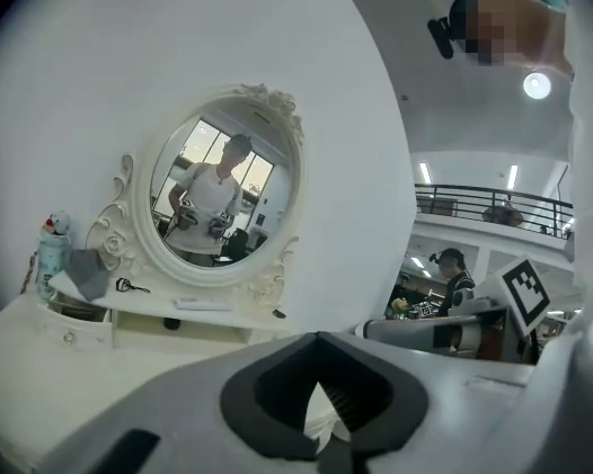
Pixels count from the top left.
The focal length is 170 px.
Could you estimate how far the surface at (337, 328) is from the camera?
99.6 centimeters.

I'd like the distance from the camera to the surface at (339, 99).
69.9 centimeters.

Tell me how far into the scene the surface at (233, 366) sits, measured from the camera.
6.3 centimeters.

